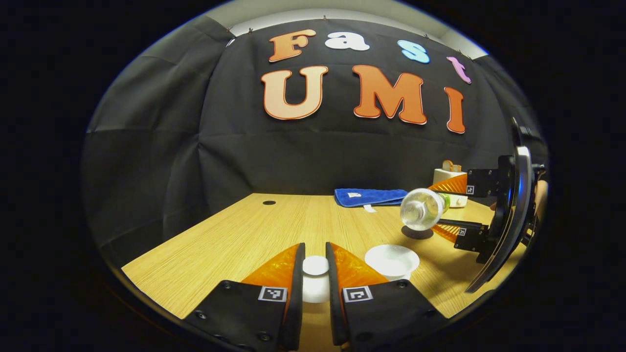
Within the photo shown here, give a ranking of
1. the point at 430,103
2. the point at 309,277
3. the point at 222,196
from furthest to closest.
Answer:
the point at 222,196
the point at 430,103
the point at 309,277

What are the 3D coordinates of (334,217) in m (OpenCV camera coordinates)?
(0.068, 0.139, 0.480)

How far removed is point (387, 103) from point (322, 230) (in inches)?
23.47

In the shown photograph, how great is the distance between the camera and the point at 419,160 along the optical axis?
0.58m

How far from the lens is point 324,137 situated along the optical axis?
0.61 meters

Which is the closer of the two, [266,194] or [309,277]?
[309,277]

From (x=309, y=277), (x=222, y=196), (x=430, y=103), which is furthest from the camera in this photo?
(x=222, y=196)

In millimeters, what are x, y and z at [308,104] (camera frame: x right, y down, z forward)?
(-20, -345, 570)

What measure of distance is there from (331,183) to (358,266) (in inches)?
22.66

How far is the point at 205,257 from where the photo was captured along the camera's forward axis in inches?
8.49

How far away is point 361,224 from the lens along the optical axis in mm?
426

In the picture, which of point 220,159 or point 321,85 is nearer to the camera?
point 321,85

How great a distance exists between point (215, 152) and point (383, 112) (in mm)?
761

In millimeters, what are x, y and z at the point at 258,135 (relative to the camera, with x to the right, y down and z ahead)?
(-234, -212, 620)

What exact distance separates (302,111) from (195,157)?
1.762 ft

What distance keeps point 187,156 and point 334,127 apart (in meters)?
0.65

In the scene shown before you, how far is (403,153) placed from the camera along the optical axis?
58.6cm

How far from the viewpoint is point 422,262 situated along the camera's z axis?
207 millimetres

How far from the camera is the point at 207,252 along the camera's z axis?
0.23m

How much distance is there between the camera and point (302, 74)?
52.2 centimetres

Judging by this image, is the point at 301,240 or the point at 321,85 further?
the point at 321,85

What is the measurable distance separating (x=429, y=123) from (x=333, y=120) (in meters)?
0.43

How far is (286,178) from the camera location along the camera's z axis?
679 millimetres
